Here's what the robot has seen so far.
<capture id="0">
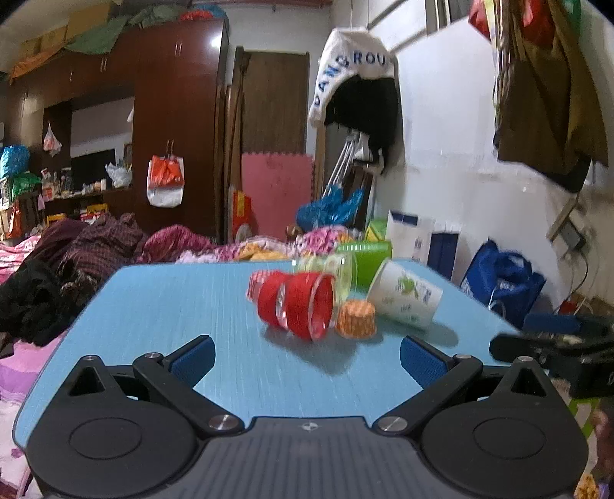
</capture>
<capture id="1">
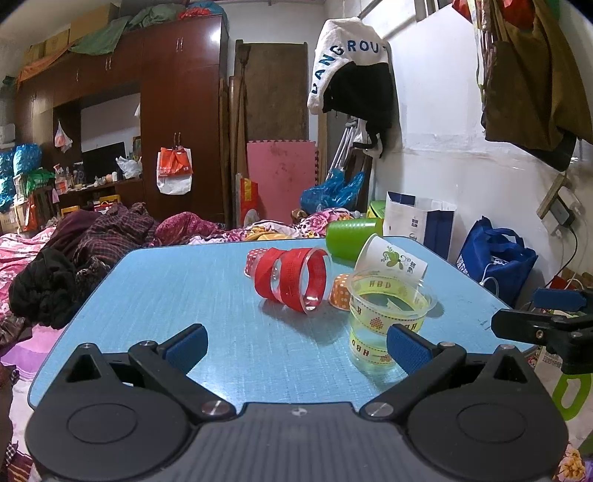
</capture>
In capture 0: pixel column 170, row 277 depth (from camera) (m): 0.38
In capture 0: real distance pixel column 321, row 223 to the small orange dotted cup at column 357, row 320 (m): 1.27
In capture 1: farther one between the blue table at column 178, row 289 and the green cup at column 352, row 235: green cup
